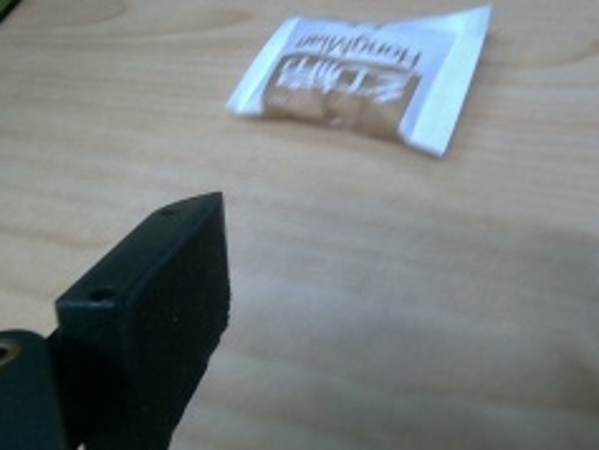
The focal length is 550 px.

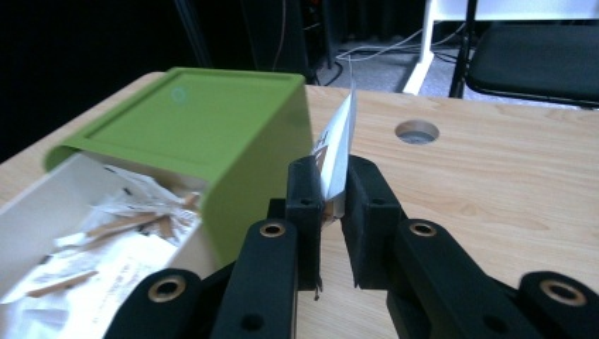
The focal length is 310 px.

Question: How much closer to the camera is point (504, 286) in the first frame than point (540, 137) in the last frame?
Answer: 20.7 cm

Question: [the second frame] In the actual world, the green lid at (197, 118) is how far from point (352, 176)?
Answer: About 15.8 cm

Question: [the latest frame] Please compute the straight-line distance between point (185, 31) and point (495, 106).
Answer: About 141.2 cm

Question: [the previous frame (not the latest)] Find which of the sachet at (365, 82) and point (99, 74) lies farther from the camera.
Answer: Point (99, 74)

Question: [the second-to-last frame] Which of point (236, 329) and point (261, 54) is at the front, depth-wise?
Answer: Point (236, 329)

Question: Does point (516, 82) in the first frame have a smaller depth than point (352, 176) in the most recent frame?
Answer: No

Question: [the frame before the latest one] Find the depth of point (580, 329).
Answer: About 11.0 cm

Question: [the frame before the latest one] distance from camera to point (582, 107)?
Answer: About 14.1 cm

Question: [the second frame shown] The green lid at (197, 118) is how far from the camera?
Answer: About 21.8 cm

